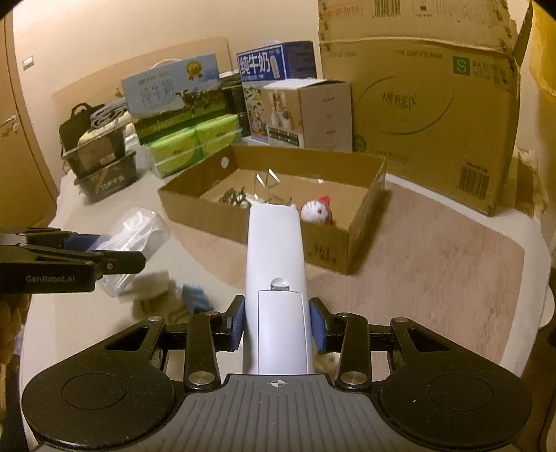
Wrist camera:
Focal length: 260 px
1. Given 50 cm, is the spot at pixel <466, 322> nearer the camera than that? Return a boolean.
True
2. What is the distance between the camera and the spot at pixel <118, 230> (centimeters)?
The camera is 21.6 cm from the spot at pixel <118, 230>.
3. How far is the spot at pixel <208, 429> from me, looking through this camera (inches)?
Roughly 1.6 in.
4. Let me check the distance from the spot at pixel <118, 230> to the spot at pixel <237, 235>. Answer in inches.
Straight line: 7.1 in.
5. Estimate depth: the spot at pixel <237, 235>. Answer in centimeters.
Around 36.7 cm.
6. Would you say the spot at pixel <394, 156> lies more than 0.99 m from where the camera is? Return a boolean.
False
